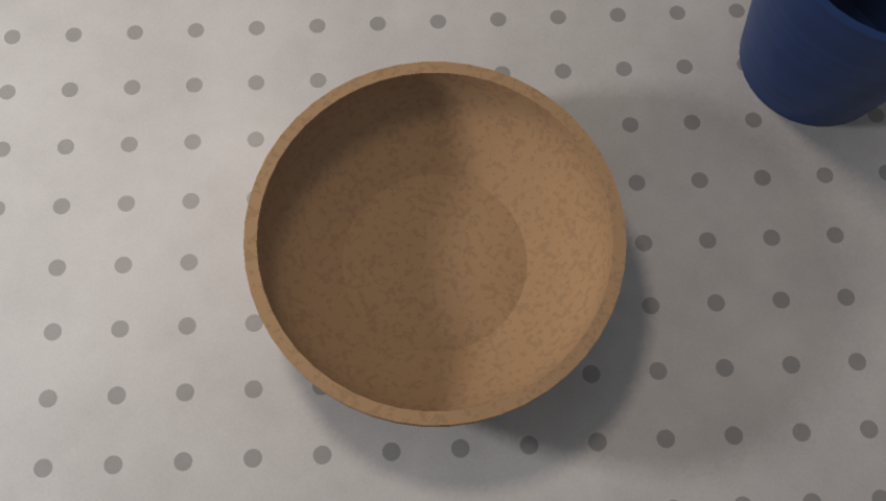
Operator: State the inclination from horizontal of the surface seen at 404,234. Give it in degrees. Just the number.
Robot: 0
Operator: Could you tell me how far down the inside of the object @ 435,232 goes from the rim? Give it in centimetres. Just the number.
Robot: 3.5
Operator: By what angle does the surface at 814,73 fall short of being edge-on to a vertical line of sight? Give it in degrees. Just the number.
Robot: 9
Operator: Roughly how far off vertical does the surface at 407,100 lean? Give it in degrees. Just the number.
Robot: 28
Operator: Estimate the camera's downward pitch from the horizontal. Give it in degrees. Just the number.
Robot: 73
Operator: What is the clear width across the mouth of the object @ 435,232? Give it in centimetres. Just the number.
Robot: 12.7
